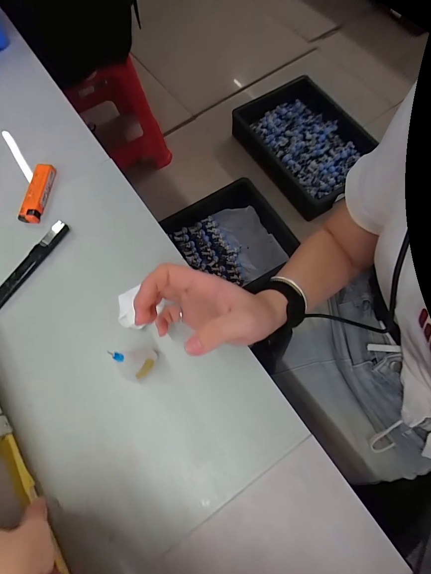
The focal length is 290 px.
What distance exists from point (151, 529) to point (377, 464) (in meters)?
0.331

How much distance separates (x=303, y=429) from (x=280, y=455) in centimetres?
3.2

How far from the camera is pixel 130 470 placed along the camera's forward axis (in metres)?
0.266

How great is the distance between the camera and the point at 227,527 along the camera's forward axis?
25.0 centimetres

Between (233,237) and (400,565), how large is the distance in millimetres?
1023

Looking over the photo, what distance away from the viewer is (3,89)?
484 mm

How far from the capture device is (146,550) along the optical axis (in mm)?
246

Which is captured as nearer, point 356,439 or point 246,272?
point 356,439

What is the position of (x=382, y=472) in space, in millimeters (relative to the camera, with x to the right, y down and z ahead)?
(242, 268, 423)

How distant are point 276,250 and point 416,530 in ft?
2.866

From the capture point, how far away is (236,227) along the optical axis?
3.871 feet

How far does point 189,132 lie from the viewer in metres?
1.404

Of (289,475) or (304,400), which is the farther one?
(304,400)

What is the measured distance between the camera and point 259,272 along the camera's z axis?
1.123 meters

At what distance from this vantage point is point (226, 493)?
257mm

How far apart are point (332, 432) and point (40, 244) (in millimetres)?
455

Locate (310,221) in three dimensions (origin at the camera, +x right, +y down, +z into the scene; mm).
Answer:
(388, -268, 1192)

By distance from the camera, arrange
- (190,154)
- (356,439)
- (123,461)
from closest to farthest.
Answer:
(123,461) < (356,439) < (190,154)

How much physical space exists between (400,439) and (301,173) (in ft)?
3.477

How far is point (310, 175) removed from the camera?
120.0 cm

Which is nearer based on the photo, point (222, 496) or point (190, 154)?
point (222, 496)

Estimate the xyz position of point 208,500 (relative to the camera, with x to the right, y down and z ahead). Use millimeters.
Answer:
(-6, 186, 256)

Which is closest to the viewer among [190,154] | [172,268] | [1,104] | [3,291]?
[172,268]
